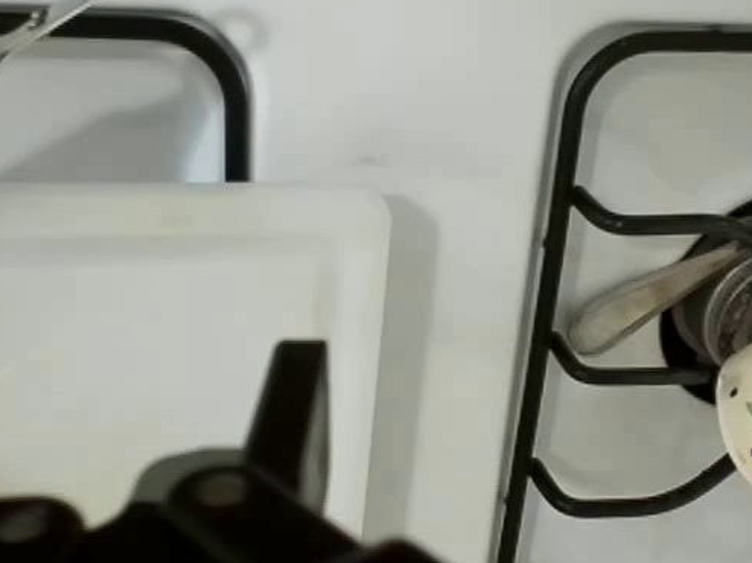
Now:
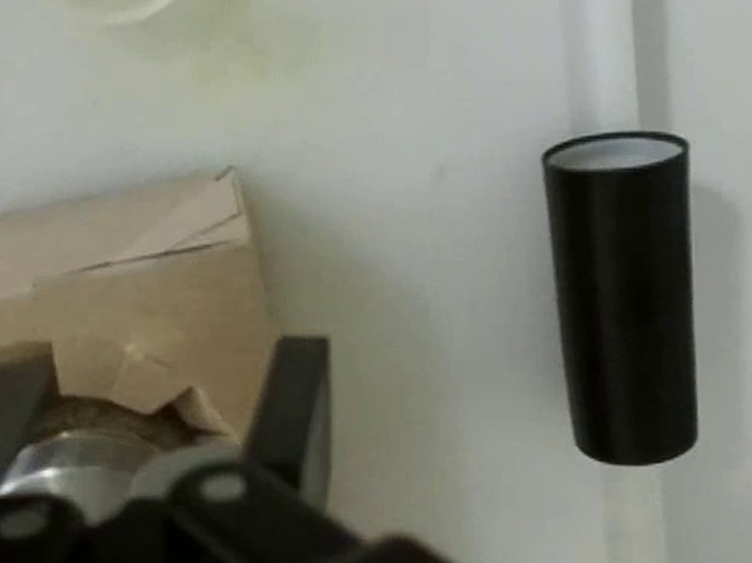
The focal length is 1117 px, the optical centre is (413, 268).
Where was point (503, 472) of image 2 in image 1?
out of view
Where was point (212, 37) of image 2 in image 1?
out of view
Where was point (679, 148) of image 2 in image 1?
out of view
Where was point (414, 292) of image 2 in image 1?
out of view
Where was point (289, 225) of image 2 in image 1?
out of view
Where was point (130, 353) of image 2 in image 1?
out of view
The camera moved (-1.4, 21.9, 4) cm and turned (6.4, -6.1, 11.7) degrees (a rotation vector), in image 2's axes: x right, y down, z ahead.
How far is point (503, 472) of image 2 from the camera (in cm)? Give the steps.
In image 1: out of view, so can't triangulate
Depth ≈ 36.0 cm
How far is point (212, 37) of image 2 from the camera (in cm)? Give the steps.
In image 1: out of view, so can't triangulate
Depth ≈ 30.1 cm
